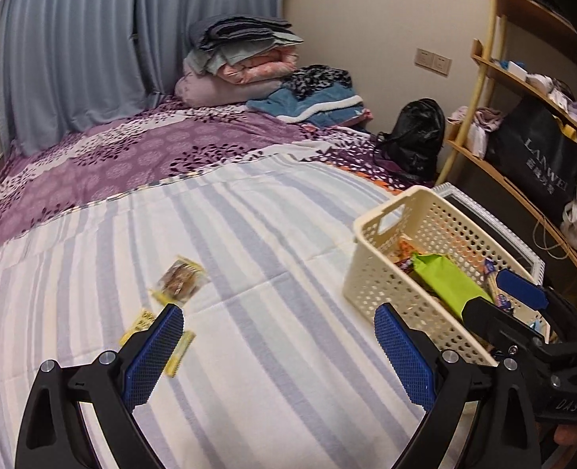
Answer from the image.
distance camera the striped sheet @ (240, 237)
Measure in inches. Round it. Digits only.

14

Which one is farther, camera-wise: point (300, 108) or the green packet @ (448, 282)?

point (300, 108)

Between point (390, 318) and the cream basket @ (374, 264), which is nearer the lens?

point (390, 318)

What is the distance between the camera and point (115, 370) (inches)? Round it. Digits only.

2

